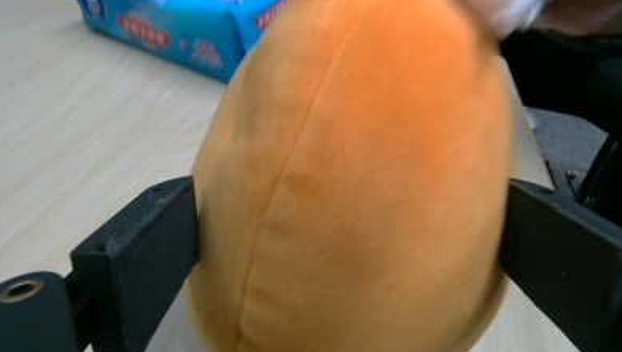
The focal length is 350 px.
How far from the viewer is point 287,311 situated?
2.91 inches

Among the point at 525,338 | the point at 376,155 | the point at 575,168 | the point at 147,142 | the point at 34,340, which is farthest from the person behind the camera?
the point at 575,168

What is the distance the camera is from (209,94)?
0.277 meters

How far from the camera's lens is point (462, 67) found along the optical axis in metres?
0.073

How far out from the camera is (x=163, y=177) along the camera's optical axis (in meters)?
0.208

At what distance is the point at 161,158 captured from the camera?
0.220 m

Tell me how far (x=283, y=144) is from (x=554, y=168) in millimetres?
1537

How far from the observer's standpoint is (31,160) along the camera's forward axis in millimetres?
208

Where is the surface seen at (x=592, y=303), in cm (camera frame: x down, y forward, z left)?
(2.4, 6.4, -5.3)

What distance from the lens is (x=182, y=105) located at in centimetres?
26.3

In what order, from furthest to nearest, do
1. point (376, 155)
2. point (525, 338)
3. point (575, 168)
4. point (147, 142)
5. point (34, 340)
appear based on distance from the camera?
point (575, 168)
point (147, 142)
point (525, 338)
point (376, 155)
point (34, 340)

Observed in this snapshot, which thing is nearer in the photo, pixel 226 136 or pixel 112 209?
pixel 226 136

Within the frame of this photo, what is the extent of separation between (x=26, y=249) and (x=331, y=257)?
171 mm

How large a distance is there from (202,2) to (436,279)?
26.6 centimetres

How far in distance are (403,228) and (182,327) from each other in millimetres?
119

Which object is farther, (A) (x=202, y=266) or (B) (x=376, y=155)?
(A) (x=202, y=266)

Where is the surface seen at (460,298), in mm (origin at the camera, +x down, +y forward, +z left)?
(28, 79, -34)

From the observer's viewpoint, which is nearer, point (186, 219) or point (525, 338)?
point (186, 219)

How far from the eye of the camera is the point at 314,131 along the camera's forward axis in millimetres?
68

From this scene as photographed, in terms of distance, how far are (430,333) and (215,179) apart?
2.41 inches

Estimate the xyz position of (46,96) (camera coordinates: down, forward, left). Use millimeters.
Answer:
(-59, 256, 197)

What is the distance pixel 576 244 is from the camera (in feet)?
0.222

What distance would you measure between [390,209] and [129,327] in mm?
52
